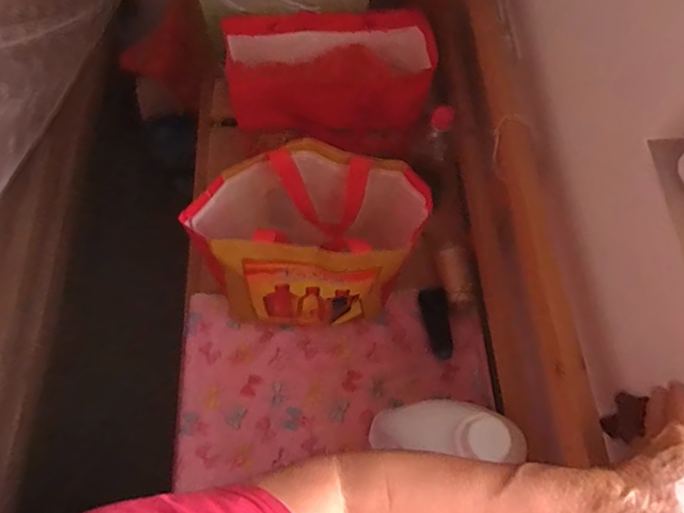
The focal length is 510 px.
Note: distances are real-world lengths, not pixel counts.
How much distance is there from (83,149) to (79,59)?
0.600ft

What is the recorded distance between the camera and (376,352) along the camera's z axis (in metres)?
0.839

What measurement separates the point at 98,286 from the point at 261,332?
0.702 m

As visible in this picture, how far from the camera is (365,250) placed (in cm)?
60.7

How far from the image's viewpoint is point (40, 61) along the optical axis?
840mm

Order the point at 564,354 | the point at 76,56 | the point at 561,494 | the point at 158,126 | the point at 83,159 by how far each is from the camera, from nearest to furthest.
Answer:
the point at 561,494 → the point at 564,354 → the point at 76,56 → the point at 83,159 → the point at 158,126

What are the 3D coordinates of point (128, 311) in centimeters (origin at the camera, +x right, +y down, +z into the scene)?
(-58.0, 15.1, 139.8)

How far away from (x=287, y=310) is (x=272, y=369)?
0.145 m

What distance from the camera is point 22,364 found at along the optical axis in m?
0.801

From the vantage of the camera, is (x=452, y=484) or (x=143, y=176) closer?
(x=452, y=484)

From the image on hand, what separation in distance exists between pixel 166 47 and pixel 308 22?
439 mm

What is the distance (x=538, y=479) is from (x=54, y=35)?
95.0 centimetres

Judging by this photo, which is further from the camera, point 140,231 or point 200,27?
point 140,231

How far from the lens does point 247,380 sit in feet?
2.707

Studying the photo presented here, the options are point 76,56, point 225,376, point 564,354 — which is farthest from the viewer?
point 76,56

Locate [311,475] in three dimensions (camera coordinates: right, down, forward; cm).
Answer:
(-2.0, 14.6, 34.4)

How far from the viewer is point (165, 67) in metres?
1.116

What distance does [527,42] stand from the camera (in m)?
0.803

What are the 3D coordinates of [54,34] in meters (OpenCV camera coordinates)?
(-0.480, -0.371, 0.861)

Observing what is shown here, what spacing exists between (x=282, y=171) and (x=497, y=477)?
454 millimetres

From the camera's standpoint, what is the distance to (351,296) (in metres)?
0.703

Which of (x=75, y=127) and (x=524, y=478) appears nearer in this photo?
(x=524, y=478)

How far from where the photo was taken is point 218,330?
85.0cm
